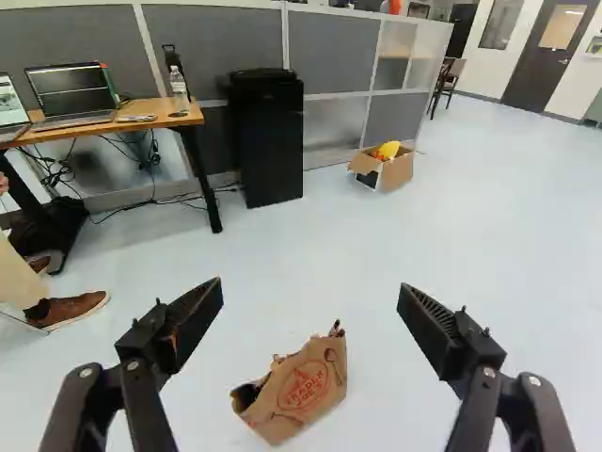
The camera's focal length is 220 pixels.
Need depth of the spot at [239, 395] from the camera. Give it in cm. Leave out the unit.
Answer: 52
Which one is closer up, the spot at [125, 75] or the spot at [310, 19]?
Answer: spot at [125, 75]
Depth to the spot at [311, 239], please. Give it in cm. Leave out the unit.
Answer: 140
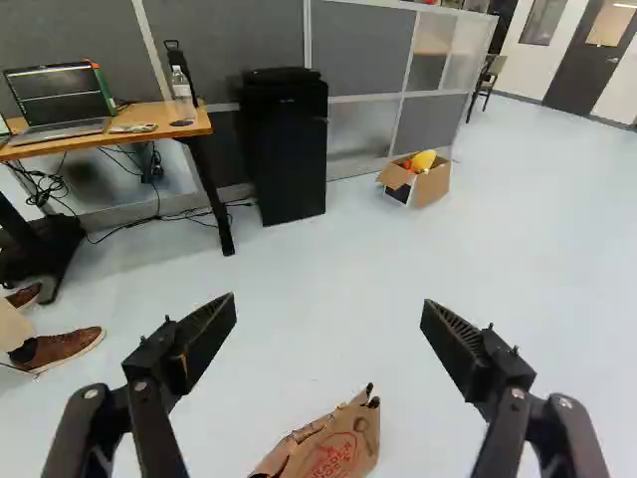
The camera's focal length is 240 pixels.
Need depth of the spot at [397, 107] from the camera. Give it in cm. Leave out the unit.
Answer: 185
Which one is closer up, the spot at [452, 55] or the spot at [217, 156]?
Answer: spot at [217, 156]
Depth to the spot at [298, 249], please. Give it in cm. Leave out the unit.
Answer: 139
